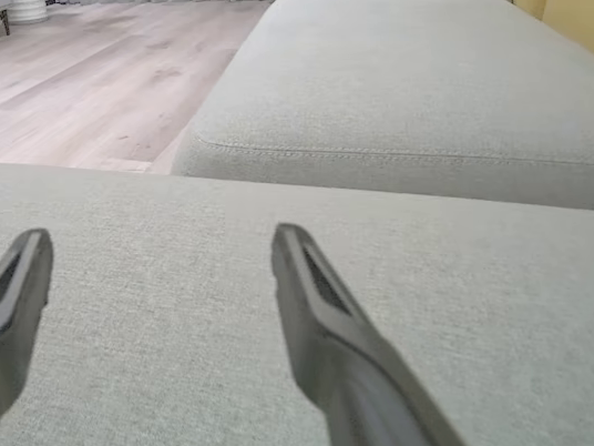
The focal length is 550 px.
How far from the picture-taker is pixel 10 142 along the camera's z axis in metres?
1.423

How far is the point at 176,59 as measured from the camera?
7.340ft

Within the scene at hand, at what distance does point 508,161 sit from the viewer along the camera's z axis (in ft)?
1.950

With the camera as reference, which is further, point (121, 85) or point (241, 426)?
point (121, 85)

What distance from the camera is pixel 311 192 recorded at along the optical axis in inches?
16.29

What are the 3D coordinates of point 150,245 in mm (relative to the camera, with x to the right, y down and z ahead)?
(-90, 15, 331)

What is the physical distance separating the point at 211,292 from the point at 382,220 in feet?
0.448

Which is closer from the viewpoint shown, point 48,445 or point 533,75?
point 48,445

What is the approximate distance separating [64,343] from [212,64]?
205.5cm

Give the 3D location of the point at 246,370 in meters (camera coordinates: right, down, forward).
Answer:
(-0.023, 0.065, 0.248)

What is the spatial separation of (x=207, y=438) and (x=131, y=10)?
3572 millimetres

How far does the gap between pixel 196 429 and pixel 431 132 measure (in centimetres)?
46.5

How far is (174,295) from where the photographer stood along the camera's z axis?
0.289 m

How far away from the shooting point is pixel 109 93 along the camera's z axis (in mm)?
1821

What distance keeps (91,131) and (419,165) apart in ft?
3.873

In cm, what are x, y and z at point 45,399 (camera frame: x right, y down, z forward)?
(-10.7, 7.8, 22.2)

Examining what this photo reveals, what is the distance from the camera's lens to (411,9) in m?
1.101

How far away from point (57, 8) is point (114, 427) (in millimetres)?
3957

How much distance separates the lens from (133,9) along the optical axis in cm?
340.0

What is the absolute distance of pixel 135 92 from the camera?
184.6 centimetres

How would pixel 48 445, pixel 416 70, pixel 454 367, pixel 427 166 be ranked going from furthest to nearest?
pixel 416 70 → pixel 427 166 → pixel 454 367 → pixel 48 445

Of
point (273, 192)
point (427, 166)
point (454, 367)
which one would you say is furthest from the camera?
point (427, 166)

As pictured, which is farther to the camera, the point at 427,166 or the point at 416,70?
the point at 416,70
